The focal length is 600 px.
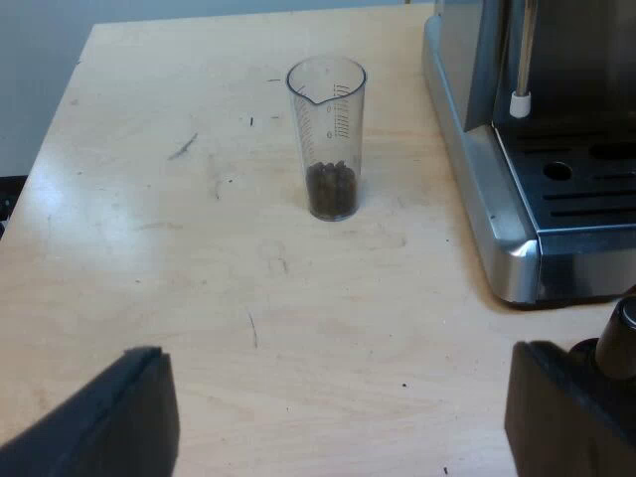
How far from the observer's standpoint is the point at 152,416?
105 millimetres

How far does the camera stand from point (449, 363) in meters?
0.369

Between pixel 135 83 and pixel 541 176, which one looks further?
pixel 135 83

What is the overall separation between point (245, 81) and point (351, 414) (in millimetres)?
364

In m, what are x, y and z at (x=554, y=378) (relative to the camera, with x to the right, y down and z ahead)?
(0.037, 0.020, 0.099)

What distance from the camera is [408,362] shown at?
370 mm

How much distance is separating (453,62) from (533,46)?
82 mm

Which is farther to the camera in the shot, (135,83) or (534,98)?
(135,83)

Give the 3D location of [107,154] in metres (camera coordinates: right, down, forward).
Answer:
(-0.186, -0.085, 0.518)

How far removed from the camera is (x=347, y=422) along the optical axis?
346 mm

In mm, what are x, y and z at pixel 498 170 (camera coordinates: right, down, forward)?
(115, -56, 404)

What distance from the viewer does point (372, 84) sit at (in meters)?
0.575

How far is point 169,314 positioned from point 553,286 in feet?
0.805

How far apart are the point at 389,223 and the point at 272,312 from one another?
11.5cm

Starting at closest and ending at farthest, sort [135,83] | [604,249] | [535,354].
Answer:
[535,354]
[604,249]
[135,83]

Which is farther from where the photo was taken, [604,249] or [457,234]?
[457,234]

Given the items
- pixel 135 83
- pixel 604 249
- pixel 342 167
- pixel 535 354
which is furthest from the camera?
pixel 135 83

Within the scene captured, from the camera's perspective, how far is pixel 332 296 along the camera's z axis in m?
0.406

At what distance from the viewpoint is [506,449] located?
331 mm

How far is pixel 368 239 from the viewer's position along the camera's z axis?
440 mm

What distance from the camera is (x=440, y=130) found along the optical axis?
0.522 metres

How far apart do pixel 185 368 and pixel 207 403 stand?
3.0 cm

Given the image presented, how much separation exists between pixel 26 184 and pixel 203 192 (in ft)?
0.485
